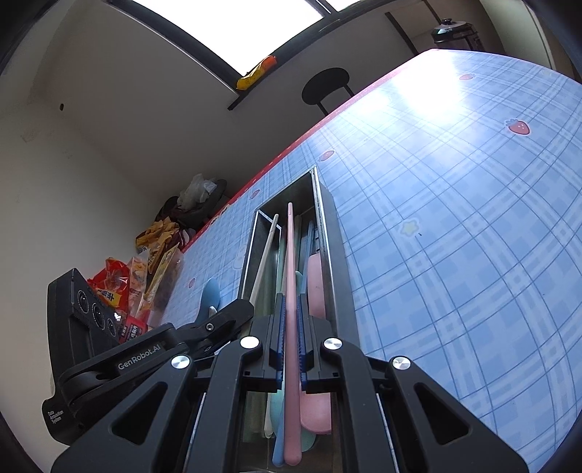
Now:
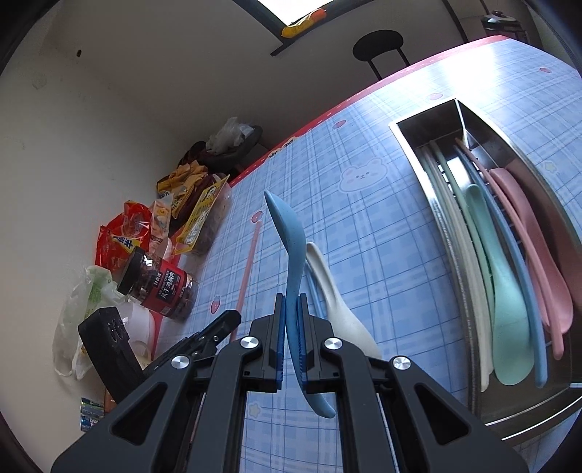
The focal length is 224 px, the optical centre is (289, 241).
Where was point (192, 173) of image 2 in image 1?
[165, 230]
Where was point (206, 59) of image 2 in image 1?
[171, 118]
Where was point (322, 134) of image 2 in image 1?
[242, 204]
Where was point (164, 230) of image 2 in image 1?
[142, 284]
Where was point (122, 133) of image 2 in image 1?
[103, 190]
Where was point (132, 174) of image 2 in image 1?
[113, 231]
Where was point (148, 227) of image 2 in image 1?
[127, 282]
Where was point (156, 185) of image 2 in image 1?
[136, 240]
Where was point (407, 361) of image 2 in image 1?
on the gripper
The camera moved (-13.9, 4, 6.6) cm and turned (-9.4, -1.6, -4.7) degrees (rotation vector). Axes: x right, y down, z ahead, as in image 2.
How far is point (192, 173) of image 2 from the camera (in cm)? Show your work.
In image 1: (165, 230)
Lens distortion: too large to triangulate
Depth by eye ≈ 90.3 cm
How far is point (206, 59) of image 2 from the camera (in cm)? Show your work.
In image 1: (171, 118)
Lens distortion: too large to triangulate
Depth by eye ≈ 79.8 cm
